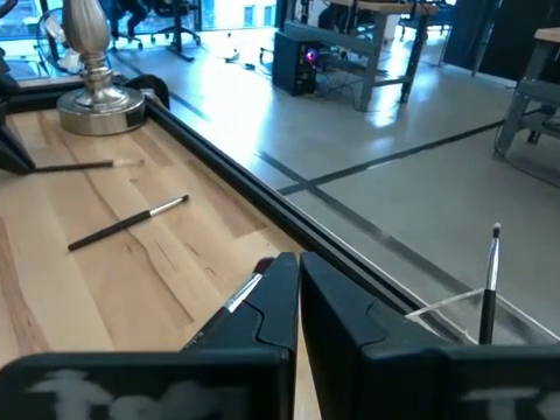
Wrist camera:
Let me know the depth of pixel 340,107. It's 327.6cm away.
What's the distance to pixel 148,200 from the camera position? Pixel 148,200 sits about 41.2cm away.
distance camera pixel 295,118 Pixel 295,118 sits about 299.1cm away.
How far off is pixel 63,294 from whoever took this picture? It's roughly 29.3cm from the lens.
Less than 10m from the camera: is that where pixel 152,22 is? Yes.
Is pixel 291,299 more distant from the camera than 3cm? Yes.
